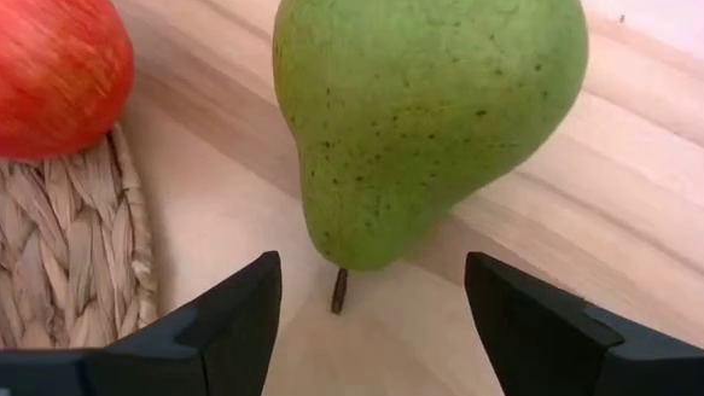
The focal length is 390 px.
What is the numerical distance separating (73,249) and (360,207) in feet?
0.384

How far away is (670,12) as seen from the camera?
148 mm

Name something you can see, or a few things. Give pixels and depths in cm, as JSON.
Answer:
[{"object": "pear", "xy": [430, 114], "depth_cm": 8.0}]

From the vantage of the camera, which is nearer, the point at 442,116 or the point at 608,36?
the point at 442,116

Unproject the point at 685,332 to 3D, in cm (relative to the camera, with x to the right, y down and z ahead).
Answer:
(10.7, 4.3, 12.7)

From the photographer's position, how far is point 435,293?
0.453 ft

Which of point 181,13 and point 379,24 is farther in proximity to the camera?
point 181,13

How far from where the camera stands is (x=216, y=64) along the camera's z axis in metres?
0.167

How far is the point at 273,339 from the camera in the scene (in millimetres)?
93

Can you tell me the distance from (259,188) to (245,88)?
1.73 inches

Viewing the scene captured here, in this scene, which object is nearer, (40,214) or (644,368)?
(644,368)

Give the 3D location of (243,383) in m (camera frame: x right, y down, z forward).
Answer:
(-0.020, 0.034, 0.072)

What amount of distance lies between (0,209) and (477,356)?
19.2cm

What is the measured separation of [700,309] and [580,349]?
9.7 cm

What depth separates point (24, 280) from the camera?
145mm

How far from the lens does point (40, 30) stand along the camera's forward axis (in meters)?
0.103

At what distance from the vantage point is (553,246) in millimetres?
137

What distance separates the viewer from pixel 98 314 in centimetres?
14.0
